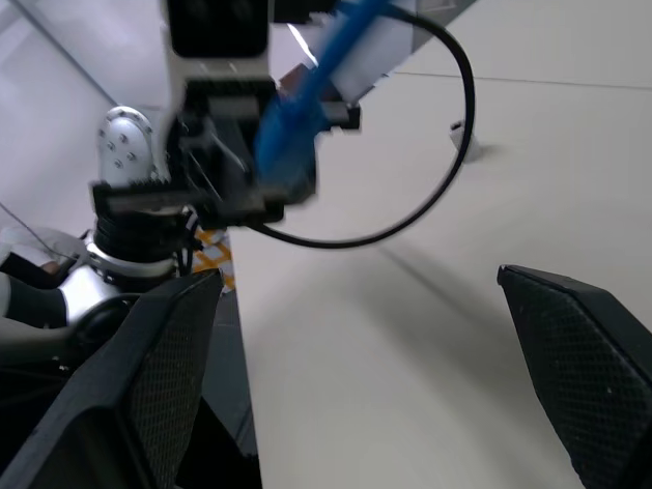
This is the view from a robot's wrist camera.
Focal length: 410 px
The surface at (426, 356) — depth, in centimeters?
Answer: approximately 26.1 centimeters
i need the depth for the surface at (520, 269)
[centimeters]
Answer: approximately 9.8 centimeters
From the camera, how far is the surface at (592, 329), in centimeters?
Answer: approximately 6.9 centimeters
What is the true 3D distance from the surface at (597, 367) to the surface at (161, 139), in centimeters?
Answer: approximately 17.0 centimeters
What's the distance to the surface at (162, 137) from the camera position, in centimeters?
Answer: approximately 17.3 centimeters
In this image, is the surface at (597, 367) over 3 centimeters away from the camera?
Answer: yes
